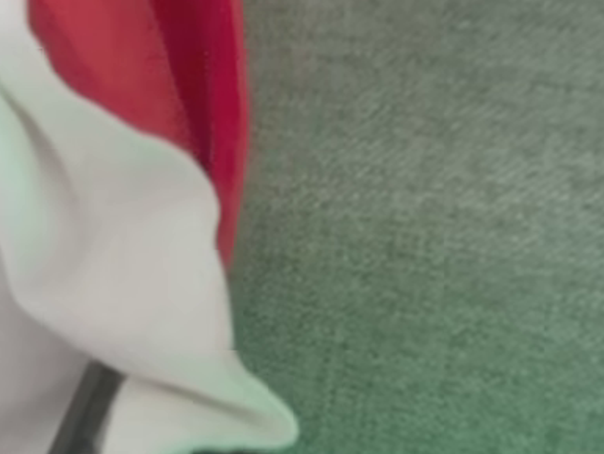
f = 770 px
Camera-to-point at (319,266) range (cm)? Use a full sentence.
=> Measured from the camera, the point at (319,266) is 9 cm away.
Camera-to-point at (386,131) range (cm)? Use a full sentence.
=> Measured from the camera, the point at (386,131) is 10 cm away.
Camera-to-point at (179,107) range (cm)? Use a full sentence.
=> Measured from the camera, the point at (179,107) is 9 cm away.
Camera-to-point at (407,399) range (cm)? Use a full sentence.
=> Measured from the camera, the point at (407,399) is 9 cm away.
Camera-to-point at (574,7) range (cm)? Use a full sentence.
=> Measured from the camera, the point at (574,7) is 10 cm away.
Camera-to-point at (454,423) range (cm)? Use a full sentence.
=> Measured from the camera, the point at (454,423) is 9 cm away.
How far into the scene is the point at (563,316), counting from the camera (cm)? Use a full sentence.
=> Along the camera's viewing axis, the point at (563,316) is 9 cm out.
